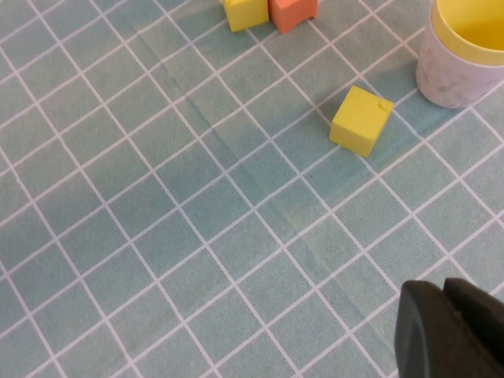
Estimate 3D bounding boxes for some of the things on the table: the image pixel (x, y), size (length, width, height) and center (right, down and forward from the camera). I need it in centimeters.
- yellow cube: [362, 116]; [3.8, 3.5, 3.6]; [8.4, -5.0, 37.6] cm

